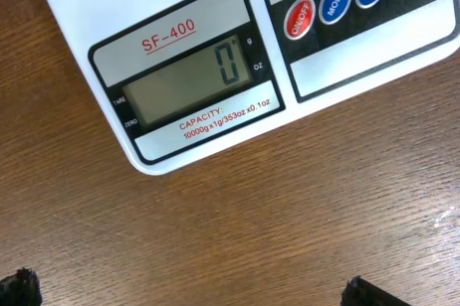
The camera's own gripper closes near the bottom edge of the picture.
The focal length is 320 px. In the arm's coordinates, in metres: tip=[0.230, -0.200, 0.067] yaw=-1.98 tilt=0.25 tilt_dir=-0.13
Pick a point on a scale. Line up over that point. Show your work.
Scale: pixel (208, 70)
Spot straight below the gripper: (205, 212)
Gap right in the picture ≈ 0.002 m
Gap up in the picture ≈ 0.069 m
Picture right, in the arm's axes = (cos(yaw), sin(yaw)) = (cos(-1.98), sin(-1.98)) = (-0.398, -0.917)
Picture up, in the arm's axes = (-sin(yaw), cos(yaw)) = (0.917, -0.398)
Move = gap right × picture right + gap up × picture up = 0.002 × (-0.398, -0.917) + 0.069 × (0.917, -0.398) = (0.062, -0.029) m
New position = tip + move = (0.230, -0.200) + (0.062, -0.029) = (0.292, -0.229) m
Length of the move = √(0.062² + (-0.029)²) = 0.068 m
Lined up before the move (within 0.02 m)? 0.068 ≥ 0.02, so no
